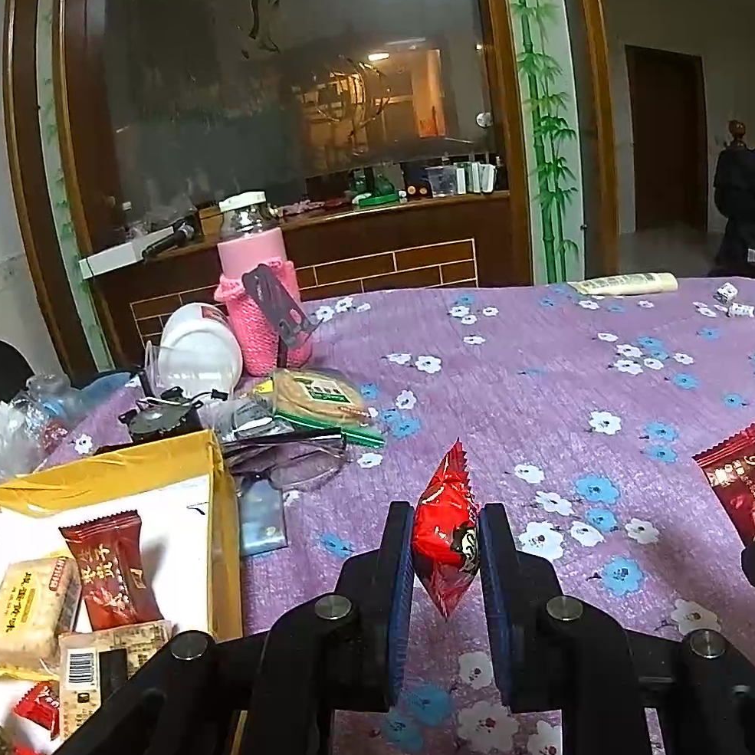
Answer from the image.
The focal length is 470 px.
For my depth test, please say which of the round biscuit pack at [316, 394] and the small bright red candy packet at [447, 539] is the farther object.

The round biscuit pack is more distant.

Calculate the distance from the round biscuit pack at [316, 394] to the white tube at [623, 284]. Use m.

~0.420 meters

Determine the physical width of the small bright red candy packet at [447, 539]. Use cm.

About 1.5 centimeters, judging by the image.

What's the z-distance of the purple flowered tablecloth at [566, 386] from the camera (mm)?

It's about 385 millimeters away.

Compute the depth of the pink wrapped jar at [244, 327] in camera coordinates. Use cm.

The camera is 43.5 centimeters from the pink wrapped jar at [244, 327].

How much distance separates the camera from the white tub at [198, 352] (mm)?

Depth: 394 millimeters.

